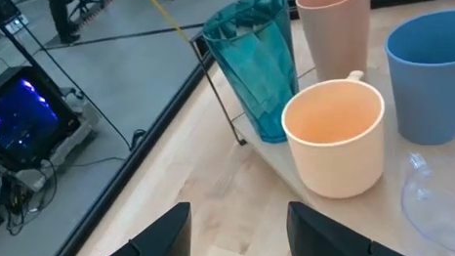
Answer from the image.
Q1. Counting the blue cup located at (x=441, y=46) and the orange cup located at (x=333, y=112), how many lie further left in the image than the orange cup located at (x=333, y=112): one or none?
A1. none

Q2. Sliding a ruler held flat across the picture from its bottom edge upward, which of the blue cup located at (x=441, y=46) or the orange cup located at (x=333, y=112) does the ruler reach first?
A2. the orange cup

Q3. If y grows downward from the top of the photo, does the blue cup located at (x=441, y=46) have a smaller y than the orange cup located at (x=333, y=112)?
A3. yes

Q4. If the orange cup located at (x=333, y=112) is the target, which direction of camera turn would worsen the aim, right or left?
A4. left

